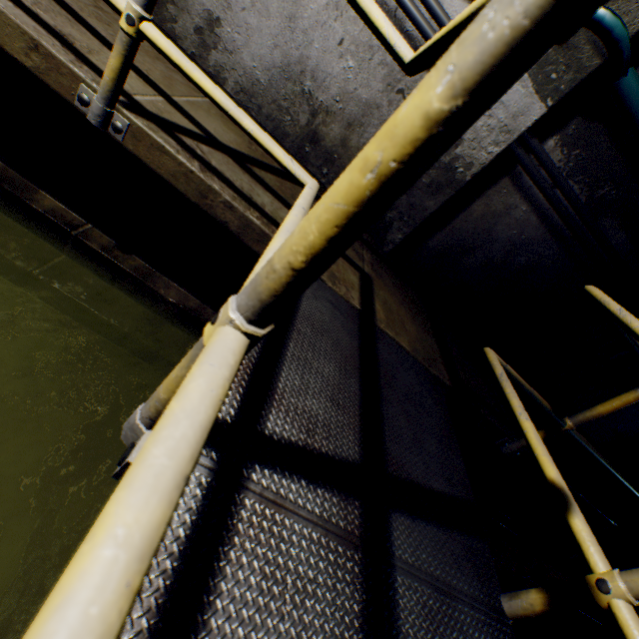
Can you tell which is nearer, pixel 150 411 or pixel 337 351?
pixel 150 411

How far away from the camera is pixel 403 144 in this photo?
278mm

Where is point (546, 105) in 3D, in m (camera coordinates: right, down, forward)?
(1.35, -1.27, 1.89)

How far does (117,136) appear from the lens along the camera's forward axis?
1.14 meters

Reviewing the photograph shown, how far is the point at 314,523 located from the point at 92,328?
1.51 m

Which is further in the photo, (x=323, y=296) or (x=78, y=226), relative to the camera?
(x=78, y=226)

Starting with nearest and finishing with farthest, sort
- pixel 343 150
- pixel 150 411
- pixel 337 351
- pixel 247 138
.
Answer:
pixel 150 411, pixel 337 351, pixel 247 138, pixel 343 150

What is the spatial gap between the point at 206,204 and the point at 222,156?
13.5 inches

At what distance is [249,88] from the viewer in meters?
2.19

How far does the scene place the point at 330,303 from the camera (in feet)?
4.36

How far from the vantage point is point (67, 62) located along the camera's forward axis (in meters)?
1.04

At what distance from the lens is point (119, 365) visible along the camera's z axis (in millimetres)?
1581

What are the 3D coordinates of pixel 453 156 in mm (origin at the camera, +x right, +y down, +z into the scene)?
(882, -1072, 2098)

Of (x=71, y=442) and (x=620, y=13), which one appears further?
(x=620, y=13)

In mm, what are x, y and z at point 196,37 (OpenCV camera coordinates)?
(-797, -1823, 2064)

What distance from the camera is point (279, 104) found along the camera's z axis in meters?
2.22

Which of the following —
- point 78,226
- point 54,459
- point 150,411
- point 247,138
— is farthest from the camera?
point 247,138

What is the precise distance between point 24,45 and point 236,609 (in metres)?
1.65

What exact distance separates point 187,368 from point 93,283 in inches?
59.1

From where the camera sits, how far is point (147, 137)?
1146 millimetres

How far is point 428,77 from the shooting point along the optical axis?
268 millimetres

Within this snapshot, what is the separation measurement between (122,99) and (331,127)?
4.89 ft

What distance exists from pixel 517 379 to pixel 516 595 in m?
0.92
